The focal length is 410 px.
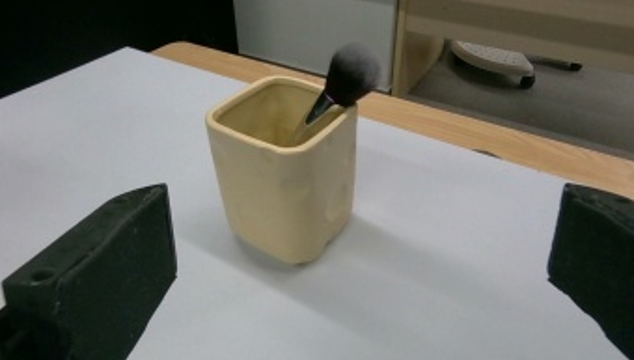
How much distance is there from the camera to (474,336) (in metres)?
0.255

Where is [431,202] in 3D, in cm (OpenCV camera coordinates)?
(10.0, 1.9, 35.1)

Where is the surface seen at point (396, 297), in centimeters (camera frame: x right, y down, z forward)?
(5.5, 8.1, 27.9)

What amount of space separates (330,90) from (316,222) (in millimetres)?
88

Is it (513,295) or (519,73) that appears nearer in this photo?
(513,295)

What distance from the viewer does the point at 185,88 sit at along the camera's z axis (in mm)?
525

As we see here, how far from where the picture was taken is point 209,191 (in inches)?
14.58

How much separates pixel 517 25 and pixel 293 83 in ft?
4.021

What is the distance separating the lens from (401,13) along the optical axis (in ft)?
4.662

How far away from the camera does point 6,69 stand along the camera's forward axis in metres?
1.287

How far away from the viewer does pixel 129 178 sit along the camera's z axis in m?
0.387

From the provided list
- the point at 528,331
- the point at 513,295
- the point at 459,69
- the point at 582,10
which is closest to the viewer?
the point at 528,331

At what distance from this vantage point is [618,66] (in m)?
1.162

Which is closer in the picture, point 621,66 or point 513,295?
point 513,295

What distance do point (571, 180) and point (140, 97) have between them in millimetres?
498

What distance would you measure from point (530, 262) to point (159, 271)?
29.1 cm

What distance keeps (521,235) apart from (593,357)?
0.099 m

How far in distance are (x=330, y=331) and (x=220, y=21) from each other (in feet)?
5.486

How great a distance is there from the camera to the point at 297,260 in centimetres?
29.1

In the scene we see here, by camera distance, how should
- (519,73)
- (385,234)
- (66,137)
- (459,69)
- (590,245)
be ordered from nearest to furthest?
(590,245) → (385,234) → (66,137) → (519,73) → (459,69)

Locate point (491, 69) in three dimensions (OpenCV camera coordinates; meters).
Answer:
(0.765, -0.483, 1.749)

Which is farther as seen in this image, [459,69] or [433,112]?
[459,69]

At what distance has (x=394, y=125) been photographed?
0.479 meters
